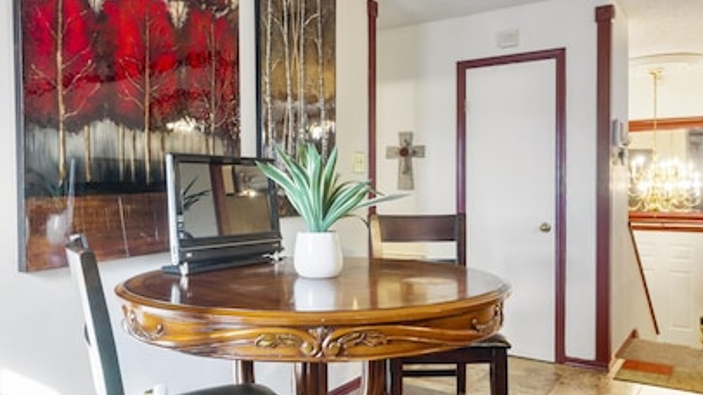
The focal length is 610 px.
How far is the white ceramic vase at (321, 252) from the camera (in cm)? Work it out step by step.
Opposite edges: (292, 255), (343, 255)
True span ≈ 15.1 cm
Span in pixels = 343 - 292 = 51 px
Depth = focal length · true span / span in pixels = 610 · 15.1 / 51 = 180.6 cm
